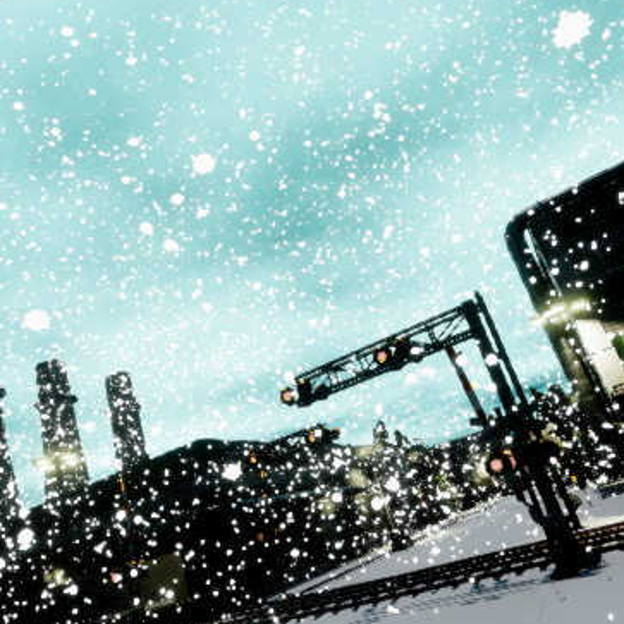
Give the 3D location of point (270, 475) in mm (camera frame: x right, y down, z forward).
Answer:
(-3442, 13316, 42723)

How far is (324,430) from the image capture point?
101 feet

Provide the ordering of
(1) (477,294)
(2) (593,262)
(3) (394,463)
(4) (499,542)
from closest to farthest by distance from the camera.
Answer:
(1) (477,294)
(2) (593,262)
(4) (499,542)
(3) (394,463)

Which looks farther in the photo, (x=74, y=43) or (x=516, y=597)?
(x=516, y=597)

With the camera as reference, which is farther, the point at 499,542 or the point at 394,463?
the point at 394,463

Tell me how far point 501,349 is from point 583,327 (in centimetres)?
1109

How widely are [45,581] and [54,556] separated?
161 inches

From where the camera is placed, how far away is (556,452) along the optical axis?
17351 millimetres

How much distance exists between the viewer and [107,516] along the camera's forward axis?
38.6 metres

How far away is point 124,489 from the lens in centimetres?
2355

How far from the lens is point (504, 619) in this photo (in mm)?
13864

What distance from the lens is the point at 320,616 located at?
21132 millimetres

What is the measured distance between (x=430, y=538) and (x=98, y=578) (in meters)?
32.7

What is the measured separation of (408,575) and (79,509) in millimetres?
26517

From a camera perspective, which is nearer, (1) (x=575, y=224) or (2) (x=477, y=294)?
(2) (x=477, y=294)

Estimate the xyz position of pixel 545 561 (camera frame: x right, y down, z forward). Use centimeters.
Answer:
(780, 856, 1868)

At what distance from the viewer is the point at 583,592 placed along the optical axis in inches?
531

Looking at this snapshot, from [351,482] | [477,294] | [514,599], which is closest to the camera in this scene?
[514,599]

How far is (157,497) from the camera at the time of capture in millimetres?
36994

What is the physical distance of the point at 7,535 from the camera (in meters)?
42.9

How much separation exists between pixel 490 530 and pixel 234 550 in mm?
21253

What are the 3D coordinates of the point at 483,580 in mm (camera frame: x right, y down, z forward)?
(6015, 9653, 19348)

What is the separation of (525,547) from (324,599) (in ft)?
31.6
